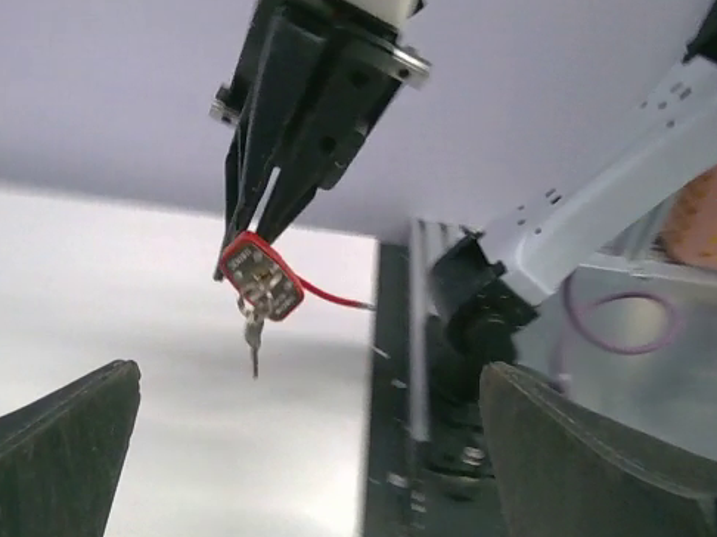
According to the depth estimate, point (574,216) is 42 cm from the camera.
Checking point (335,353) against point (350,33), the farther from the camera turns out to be point (335,353).
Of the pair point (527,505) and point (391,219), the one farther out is point (391,219).
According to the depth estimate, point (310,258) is 70 cm from the camera.
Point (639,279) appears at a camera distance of 75 cm.
